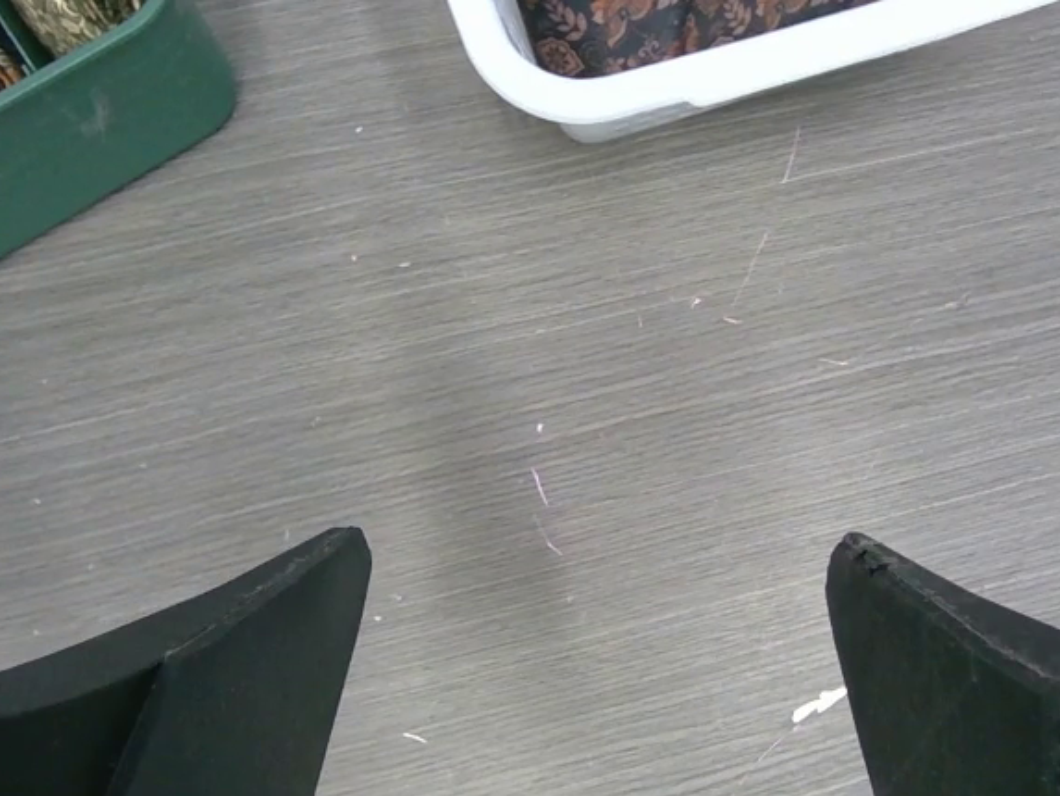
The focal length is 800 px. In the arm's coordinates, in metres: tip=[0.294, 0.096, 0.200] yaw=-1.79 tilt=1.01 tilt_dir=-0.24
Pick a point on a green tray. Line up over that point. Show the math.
Green tray: at (117, 106)
Spot straight below the gripper: (581, 558)
Gap right in the picture ≈ -0.169 m
Gap up in the picture ≈ 0.161 m
Picture right, in the arm's axes = (cos(yaw), sin(yaw)) = (cos(-1.79), sin(-1.79)) = (-0.217, -0.976)
Picture up, in the arm's axes = (-sin(yaw), cos(yaw)) = (0.976, -0.217)
Move = gap right · picture right + gap up · picture up = -0.169 · (-0.217, -0.976) + 0.161 · (0.976, -0.217) = (0.194, 0.130) m
New position = tip + move = (0.294, 0.096) + (0.194, 0.130) = (0.488, 0.226) m
Length of the move = √(0.194² + 0.130²) = 0.234 m
Lined up to begin with (within 0.02 m)? 0.234 ≥ 0.02, so no
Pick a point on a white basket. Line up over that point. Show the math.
White basket: at (607, 106)
Spot straight below the gripper: (581, 558)
Gap right in the picture ≈ 0.006 m
Gap up in the picture ≈ 0.138 m
Picture right, in the arm's axes = (cos(yaw), sin(yaw)) = (cos(-1.79), sin(-1.79)) = (-0.217, -0.976)
Picture up, in the arm's axes = (-sin(yaw), cos(yaw)) = (0.976, -0.217)
Move = gap right · picture right + gap up · picture up = 0.006 · (-0.217, -0.976) + 0.138 · (0.976, -0.217) = (0.133, -0.036) m
New position = tip + move = (0.294, 0.096) + (0.133, -0.036) = (0.427, 0.060) m
Length of the move = √(0.133² + (-0.036)²) = 0.138 m
Lined up to begin with (within 0.02 m)? 0.138 ≥ 0.02, so no
